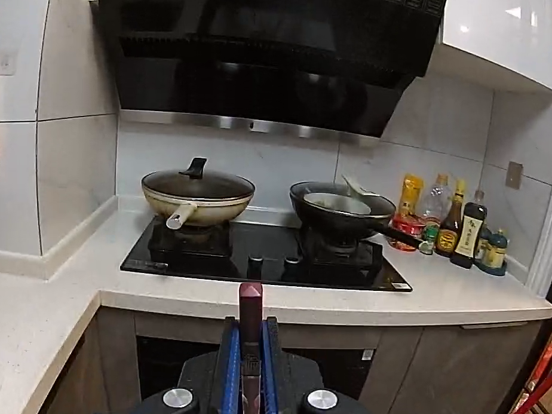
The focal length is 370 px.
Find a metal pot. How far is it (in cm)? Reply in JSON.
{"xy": [194, 197], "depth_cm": 92.5}
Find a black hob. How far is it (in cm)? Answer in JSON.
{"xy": [230, 251], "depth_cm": 103.0}
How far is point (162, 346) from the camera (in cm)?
82.6
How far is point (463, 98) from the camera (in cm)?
121.9
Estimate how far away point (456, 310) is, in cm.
82.5
